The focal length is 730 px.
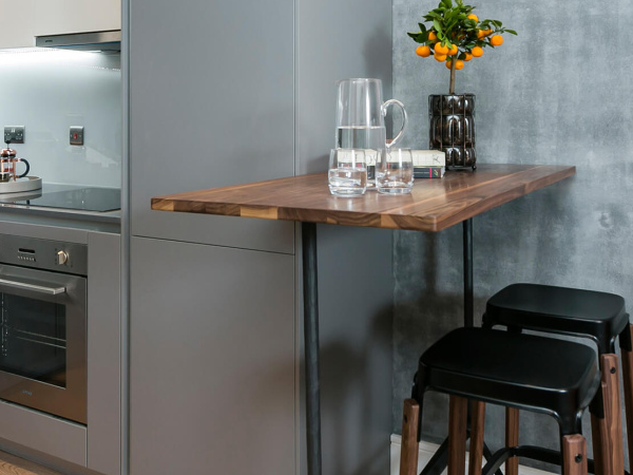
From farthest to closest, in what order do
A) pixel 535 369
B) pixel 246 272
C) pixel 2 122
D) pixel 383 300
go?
pixel 2 122, pixel 383 300, pixel 246 272, pixel 535 369

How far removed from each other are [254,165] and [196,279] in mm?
374

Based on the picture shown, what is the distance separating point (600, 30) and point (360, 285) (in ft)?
3.29

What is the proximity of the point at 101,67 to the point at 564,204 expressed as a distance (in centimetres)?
188

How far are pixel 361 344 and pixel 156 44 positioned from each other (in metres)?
1.10

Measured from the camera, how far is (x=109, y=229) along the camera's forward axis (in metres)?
2.26

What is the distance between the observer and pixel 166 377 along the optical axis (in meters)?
2.16

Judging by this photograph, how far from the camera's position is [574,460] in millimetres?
1370

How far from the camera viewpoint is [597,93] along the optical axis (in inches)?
84.8

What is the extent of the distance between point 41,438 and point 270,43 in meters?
1.55

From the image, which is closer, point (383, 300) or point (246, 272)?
point (246, 272)

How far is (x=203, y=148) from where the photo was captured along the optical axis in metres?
2.05

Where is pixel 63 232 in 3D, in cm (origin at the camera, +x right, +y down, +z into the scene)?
(-84, -1, 233)

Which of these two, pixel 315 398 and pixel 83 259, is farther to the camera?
pixel 83 259

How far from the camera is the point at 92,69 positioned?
2.97 metres

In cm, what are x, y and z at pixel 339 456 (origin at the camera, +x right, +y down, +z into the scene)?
(6, 63, 216)

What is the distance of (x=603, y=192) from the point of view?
7.16ft

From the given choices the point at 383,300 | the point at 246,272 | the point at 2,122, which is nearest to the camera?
the point at 246,272

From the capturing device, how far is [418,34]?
2.07m

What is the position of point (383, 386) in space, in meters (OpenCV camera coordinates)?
(0.21, 0.49, 2.47)

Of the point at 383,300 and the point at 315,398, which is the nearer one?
the point at 315,398

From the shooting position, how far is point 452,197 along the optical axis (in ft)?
4.53

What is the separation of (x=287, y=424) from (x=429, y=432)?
0.70m
